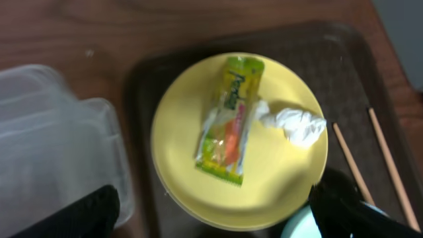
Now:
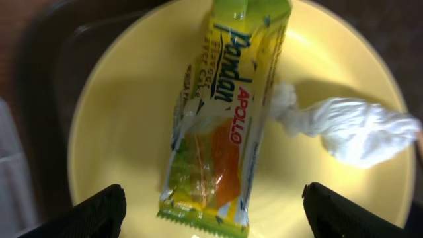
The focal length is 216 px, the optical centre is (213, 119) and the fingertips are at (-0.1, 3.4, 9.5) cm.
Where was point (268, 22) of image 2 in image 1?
[253, 71]
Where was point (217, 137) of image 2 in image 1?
[226, 128]
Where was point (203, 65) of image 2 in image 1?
[221, 90]
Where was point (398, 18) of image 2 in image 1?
[325, 70]
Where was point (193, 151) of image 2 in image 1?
[214, 134]
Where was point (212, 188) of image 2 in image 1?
[224, 154]
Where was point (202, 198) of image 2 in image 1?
[218, 160]
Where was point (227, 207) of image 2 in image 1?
[231, 165]
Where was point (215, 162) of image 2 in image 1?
[225, 141]
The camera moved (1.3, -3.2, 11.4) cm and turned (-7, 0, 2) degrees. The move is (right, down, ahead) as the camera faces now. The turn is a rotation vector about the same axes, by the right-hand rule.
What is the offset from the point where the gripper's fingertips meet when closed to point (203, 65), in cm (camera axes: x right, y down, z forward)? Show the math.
Match in image 1: (221, 90)
Lens distortion: small
Corrected for the turn = (221, 90) rotated by (7, 0, -2) degrees = (220, 62)
Disparity in x = 220 - 203 = 17 px
Pixels from centre = 220 - 213 = 7 px
Depth = (focal length * move right - pixels from centre * move ahead) / disparity = (216 * 1.3 - 7 * 11.4) / 17 = (280.8 - 79.8) / 17 = 201 / 17 = 11.8 cm
Right of the camera = (x - centre x) * depth / focal length = (203 - 213) * 11.8 / 216 = -0.5 cm
Down from the camera = (y - centre y) * depth / focal length = (65 - 119) * 11.8 / 216 = -3.0 cm
Offset = (right, down, depth) - fingertips = (-0.5, -3.0, 11.8) - (-0.1, 3.4, 9.5) = (-0.4, -6.4, 2.3) cm
Would the fingertips close on that exact spot? no
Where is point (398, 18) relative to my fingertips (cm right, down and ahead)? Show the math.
Match in image 1: (325, 70)
Lens distortion: small
Corrected for the turn = (325, 70) rotated by (7, 0, -2) degrees = (327, 37)
Disparity in x = 327 - 398 = -71 px
Pixels from centre = 327 - 213 = 114 px
Depth = (focal length * move right - pixels from centre * move ahead) / disparity = (216 * 1.3 - 114 * 11.4) / (-71) = (280.8 - 1299.6) / (-71) = -1018.8 / (-71) = 14.3 cm
Right of the camera: about 12.4 cm
Down from the camera: about -6.8 cm
Offset = (right, down, depth) - fingertips = (12.4, -6.8, 14.3) - (-0.1, 3.4, 9.5) = (12.5, -10.2, 4.8) cm
Would the fingertips close on that exact spot? no
